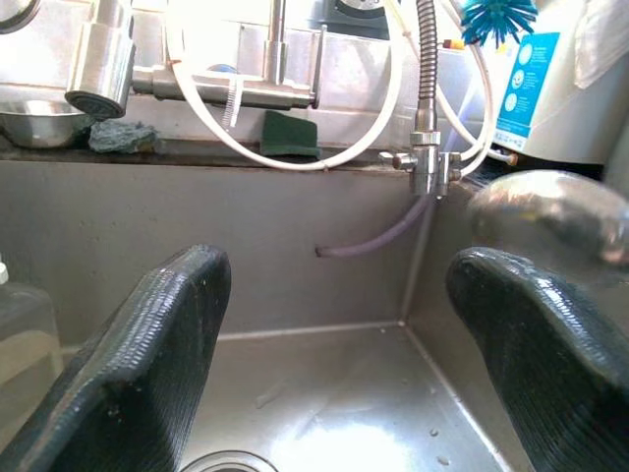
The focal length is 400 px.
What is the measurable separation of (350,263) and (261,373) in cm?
16.0

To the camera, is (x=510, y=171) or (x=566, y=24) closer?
(x=566, y=24)

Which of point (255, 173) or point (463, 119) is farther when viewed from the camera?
point (463, 119)

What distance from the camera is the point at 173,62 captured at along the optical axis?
33.8 centimetres

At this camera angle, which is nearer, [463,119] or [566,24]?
[566,24]

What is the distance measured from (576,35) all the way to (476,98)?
123mm

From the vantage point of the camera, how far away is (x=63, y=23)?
35.2cm

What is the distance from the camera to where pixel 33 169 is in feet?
1.111

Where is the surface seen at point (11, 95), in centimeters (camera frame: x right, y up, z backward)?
(-27.9, 12.6, -35.6)

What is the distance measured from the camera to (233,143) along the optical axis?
0.363 m

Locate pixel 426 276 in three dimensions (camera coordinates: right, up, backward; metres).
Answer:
(0.130, -0.051, -0.475)

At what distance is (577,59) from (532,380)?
373mm

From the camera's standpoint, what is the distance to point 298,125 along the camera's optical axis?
437 mm

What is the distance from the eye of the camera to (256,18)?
387mm

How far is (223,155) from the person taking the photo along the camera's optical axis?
1.276 feet

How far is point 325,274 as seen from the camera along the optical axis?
0.466 m

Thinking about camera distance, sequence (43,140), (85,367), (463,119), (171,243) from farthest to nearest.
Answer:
(463,119) → (171,243) → (43,140) → (85,367)

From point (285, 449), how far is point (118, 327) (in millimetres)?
349

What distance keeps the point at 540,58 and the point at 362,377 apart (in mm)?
380

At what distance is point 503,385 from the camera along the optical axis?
3.12 inches

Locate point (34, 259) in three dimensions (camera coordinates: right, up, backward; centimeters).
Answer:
(-26.8, -2.3, -37.0)

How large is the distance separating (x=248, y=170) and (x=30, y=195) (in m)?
0.192

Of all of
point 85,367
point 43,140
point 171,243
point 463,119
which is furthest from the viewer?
point 463,119
